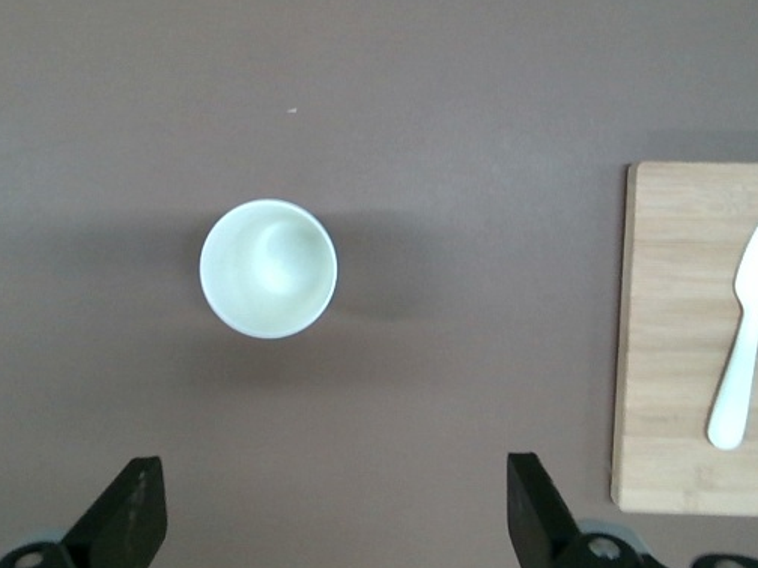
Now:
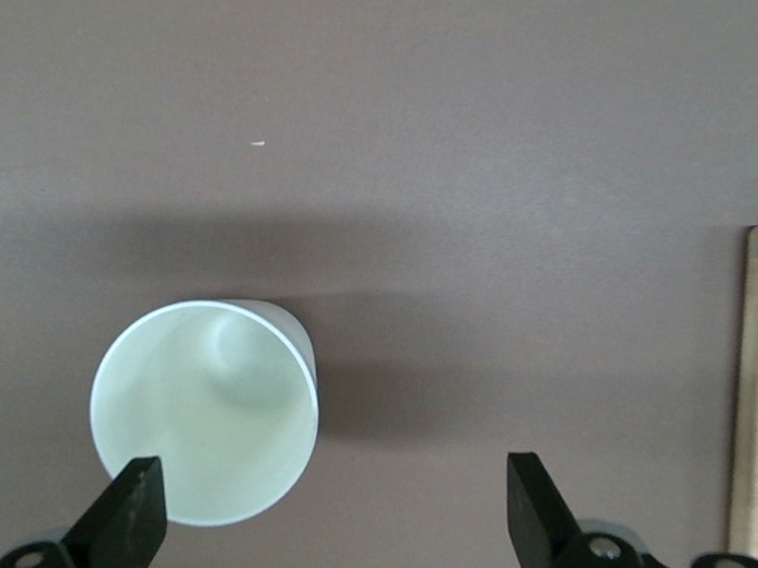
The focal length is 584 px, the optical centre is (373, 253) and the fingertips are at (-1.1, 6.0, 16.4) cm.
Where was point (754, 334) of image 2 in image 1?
[629, 235]
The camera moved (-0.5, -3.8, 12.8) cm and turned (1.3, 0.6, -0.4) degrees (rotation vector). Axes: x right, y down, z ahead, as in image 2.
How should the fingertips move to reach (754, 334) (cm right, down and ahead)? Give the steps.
In image 1: (629, 235)
Lens distortion: small
Corrected for the turn = (629, 235) rotated by (-1.3, -0.6, 0.4) degrees = (622, 250)
Disparity in x = 622 - 754 = -132 px
Pixels from centre = 622 - 373 = 249 px
Depth = (focal length * move right - pixels from centre * move ahead) / disparity = (584 * (-0.5) - 249 * 12.8) / (-132) = (-292 - 3187.2) / (-132) = -3479.2 / (-132) = 26.4 cm
Right of the camera: about 17.4 cm
Down from the camera: about 3.7 cm
Offset = (right, down, depth) - fingertips = (17.4, 3.7, 26.4) - (-1.1, 6.0, 16.4) = (18.5, -2.3, 10.0) cm
Would closing now pinch that exact spot? no
